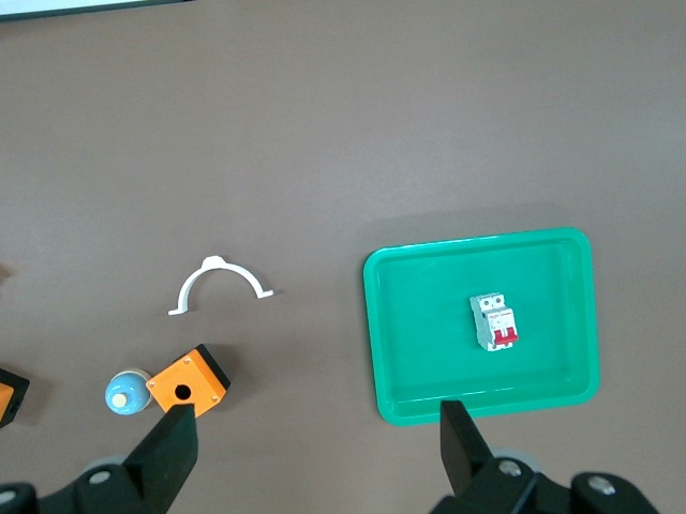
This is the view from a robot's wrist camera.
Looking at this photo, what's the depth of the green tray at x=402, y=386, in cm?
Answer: 63.0
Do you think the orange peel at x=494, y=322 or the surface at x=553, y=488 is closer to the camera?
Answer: Not visible
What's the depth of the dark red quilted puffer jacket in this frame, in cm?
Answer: No dark red quilted puffer jacket in view
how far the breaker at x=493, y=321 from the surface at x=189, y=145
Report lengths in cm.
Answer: 49.6
